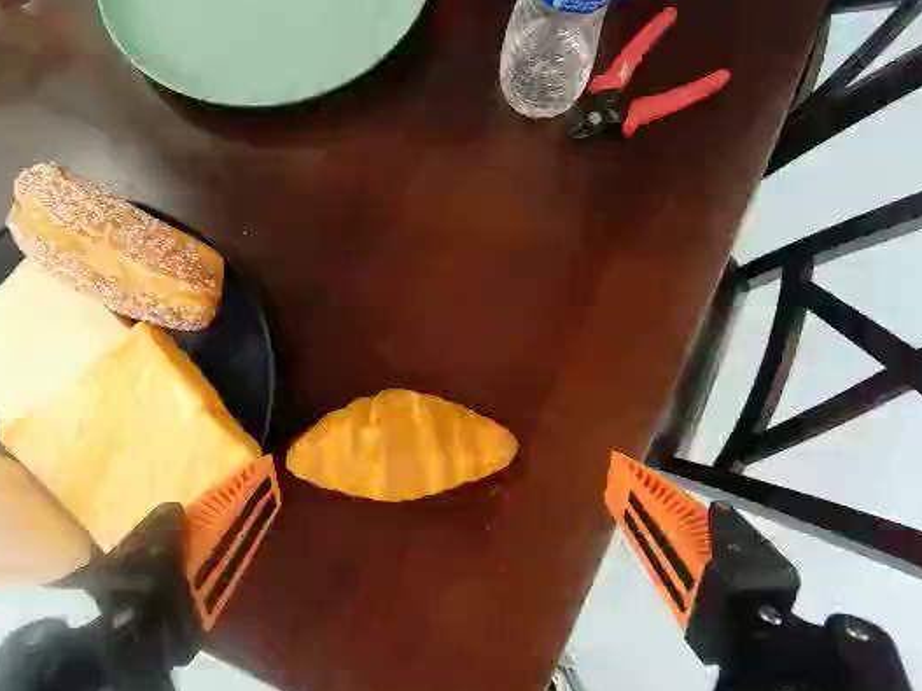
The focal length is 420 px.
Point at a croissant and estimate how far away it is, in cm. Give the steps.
Position in the image: (405, 446)
Endpoints: (291, 445), (518, 445)
Apparent size = 518 - 291 = 227 px
Real size ≈ 14.1 cm
Depth = focal length × real size / apparent size = 420 × 14.1 / 227 = 26.1 cm
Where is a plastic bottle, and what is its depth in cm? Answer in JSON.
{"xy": [550, 58], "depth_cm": 25.1}
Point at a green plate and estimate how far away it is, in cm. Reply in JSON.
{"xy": [270, 13], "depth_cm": 30.7}
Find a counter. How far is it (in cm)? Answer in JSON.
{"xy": [441, 259], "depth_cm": 29.5}
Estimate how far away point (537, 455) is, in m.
0.28
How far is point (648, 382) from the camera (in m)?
0.28
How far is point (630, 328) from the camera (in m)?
0.29
